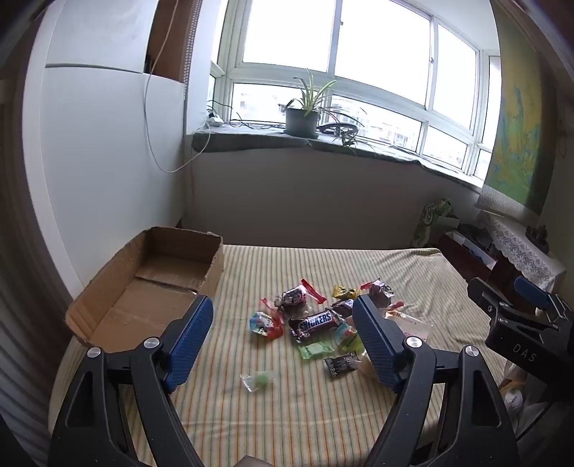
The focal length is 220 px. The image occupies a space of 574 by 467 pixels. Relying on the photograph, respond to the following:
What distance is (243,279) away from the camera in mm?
379

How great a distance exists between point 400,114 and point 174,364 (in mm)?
1920

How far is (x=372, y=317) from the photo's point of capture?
93 mm

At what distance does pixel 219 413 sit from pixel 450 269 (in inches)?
23.29

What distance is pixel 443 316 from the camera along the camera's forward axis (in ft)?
1.078

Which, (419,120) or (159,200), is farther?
(419,120)

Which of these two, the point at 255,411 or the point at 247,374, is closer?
the point at 255,411

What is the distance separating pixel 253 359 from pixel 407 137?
189.3 centimetres

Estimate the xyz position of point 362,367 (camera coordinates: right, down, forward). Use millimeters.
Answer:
(99, 159, 229)

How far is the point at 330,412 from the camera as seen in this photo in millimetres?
194

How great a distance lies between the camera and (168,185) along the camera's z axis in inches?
25.24

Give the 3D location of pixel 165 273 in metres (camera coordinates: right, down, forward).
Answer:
(-0.211, 0.061, 0.356)

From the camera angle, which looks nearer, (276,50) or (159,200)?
(159,200)

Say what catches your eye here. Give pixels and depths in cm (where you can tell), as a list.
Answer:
- white cabinet (107,151): 30.1 cm
- green sweet (316,350): 26.9 cm
- table (287,412): 19.3 cm
- empty cardboard box (150,287): 32.2 cm
- small clear-wrapped sweet (257,382)

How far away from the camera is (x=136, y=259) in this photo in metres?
0.341

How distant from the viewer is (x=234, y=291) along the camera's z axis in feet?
1.159

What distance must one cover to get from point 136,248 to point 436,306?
0.592 meters

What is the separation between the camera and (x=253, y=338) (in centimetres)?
28.1
